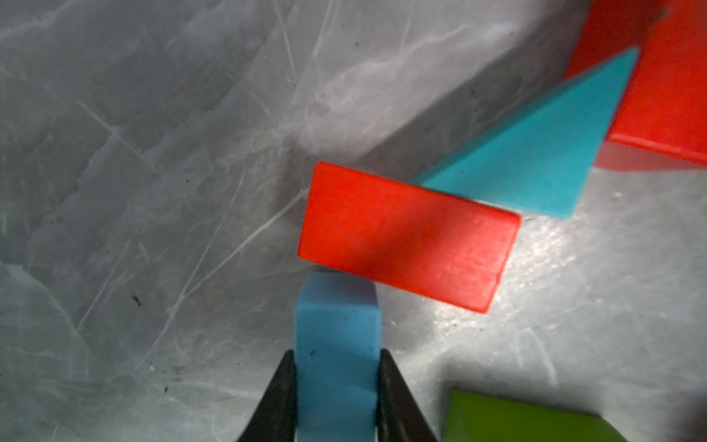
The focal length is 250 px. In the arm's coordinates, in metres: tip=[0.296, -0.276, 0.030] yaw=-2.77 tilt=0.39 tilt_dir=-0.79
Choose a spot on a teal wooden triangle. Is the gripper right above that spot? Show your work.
Teal wooden triangle: at (524, 168)
Spot straight below the gripper: (346, 361)
Error right in the image ≈ 0.050 m
Error up in the image ≈ 0.066 m
Image right, in the arm's axes = (cos(yaw), sin(yaw)) = (cos(-2.77), sin(-2.77)) = (-0.932, -0.363)
Image up, in the arm's axes = (-sin(yaw), cos(yaw)) = (0.363, -0.932)
Move = error right * image right + error up * image up = 0.050 * (-0.932, -0.363) + 0.066 * (0.363, -0.932) = (-0.023, -0.080) m
Goal = tip + move = (0.296, -0.276) + (-0.023, -0.080) = (0.273, -0.356) m
Distance to move = sqrt((-0.023)^2 + (-0.080)^2) = 0.083 m
Lined up (within 0.02 m)? 0.083 >= 0.02, so no
